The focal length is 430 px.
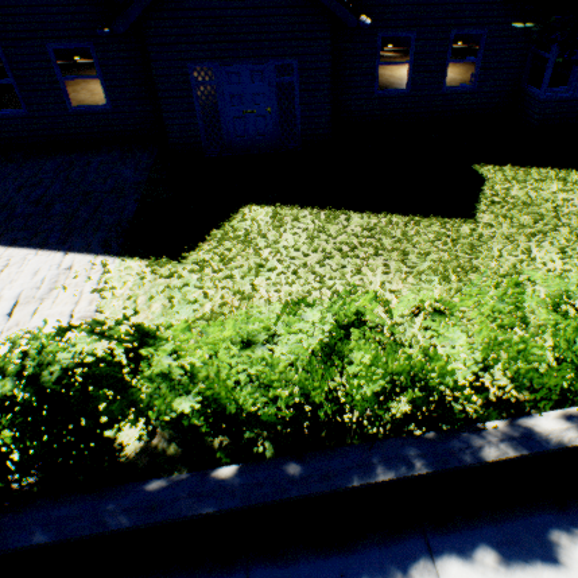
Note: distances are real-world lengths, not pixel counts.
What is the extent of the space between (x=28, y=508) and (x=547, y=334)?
246 inches

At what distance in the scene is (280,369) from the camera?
378cm

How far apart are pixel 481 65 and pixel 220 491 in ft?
40.1

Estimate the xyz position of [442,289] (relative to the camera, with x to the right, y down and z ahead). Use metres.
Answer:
(2.46, -0.02, 6.71)

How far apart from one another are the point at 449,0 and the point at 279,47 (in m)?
4.70

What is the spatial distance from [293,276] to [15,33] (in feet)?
29.2

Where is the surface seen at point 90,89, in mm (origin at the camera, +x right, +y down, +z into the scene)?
(-7189, -7360, 15757)

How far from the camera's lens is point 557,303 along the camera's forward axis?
4.61 metres

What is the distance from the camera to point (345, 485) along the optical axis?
13.0 feet

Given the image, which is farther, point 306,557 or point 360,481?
point 306,557

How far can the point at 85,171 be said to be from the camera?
10.6 m

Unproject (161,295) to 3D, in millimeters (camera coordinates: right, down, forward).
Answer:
(-1994, 59, 7136)

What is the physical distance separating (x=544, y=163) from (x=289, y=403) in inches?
374

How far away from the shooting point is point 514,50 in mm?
10808

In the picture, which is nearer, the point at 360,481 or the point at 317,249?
the point at 360,481

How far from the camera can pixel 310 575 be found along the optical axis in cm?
412

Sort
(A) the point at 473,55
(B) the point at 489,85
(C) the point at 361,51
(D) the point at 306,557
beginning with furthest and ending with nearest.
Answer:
(A) the point at 473,55 → (B) the point at 489,85 → (C) the point at 361,51 → (D) the point at 306,557

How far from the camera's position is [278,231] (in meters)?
8.20

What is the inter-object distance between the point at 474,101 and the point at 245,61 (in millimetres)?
6853

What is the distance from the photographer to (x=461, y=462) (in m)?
4.00

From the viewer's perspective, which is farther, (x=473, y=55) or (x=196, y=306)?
(x=473, y=55)

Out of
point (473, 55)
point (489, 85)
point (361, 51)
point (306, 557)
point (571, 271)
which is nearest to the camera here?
point (306, 557)

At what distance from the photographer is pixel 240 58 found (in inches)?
375
